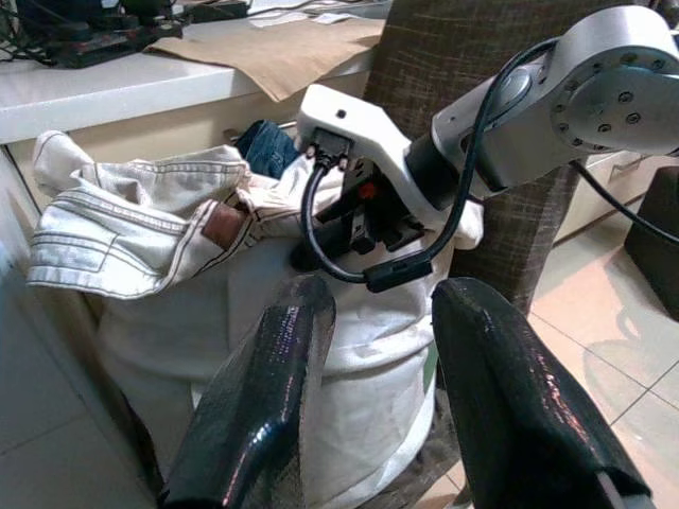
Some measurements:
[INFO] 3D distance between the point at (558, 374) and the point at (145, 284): 296 mm.
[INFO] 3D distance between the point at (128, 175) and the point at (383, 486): 393 mm.
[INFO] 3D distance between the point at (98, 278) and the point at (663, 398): 1466 mm.
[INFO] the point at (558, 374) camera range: 63 mm.
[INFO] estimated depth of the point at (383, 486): 457 mm.
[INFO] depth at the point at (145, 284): 306 mm.
